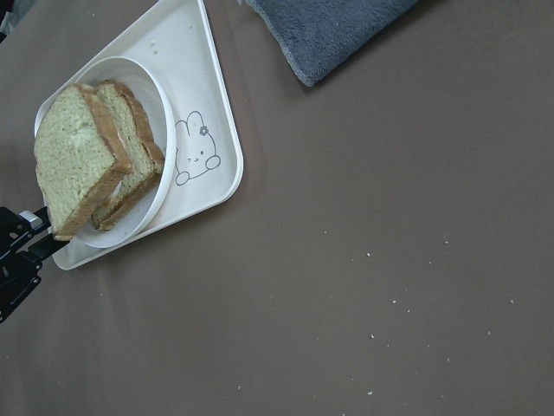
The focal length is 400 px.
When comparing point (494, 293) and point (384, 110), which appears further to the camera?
point (384, 110)

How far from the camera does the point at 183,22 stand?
0.399m

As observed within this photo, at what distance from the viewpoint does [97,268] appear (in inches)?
18.29

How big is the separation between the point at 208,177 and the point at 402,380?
232mm

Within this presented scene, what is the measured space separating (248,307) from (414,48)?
0.791 feet

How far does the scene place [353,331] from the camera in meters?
0.294

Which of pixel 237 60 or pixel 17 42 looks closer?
pixel 237 60

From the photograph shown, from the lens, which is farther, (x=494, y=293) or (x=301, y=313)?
(x=301, y=313)

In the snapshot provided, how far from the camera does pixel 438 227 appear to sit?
0.265m

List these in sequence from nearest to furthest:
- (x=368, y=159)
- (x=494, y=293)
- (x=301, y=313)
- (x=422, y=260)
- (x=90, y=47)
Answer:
(x=494, y=293) < (x=422, y=260) < (x=368, y=159) < (x=301, y=313) < (x=90, y=47)

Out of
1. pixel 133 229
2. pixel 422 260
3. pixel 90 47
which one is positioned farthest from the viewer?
pixel 90 47

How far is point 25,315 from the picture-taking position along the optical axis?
549 mm

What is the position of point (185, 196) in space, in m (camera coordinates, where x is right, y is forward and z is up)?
(-0.089, 0.387, 0.010)

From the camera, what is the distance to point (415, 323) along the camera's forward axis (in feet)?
0.887

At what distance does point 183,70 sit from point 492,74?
27.5 centimetres

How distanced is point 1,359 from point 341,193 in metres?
0.581

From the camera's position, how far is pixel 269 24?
33.7 cm

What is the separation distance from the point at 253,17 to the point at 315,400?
0.324 metres

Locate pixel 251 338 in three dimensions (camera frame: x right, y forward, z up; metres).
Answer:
(-0.023, 0.343, -0.113)

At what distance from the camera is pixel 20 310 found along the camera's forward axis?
557mm

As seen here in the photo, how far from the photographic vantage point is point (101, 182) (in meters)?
0.377

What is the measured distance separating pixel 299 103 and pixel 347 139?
0.054m

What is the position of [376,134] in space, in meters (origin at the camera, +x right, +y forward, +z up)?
(0.071, 0.290, 0.052)
